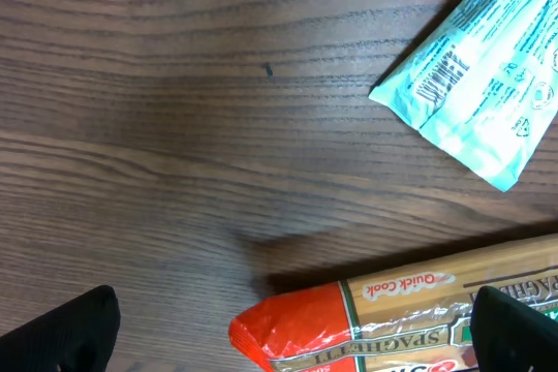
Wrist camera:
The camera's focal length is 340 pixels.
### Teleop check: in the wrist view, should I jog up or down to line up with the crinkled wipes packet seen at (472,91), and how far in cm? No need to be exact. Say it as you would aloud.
Up: four centimetres.

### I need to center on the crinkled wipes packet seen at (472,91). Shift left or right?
Right.

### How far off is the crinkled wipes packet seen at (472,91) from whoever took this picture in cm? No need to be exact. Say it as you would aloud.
Sixteen centimetres.

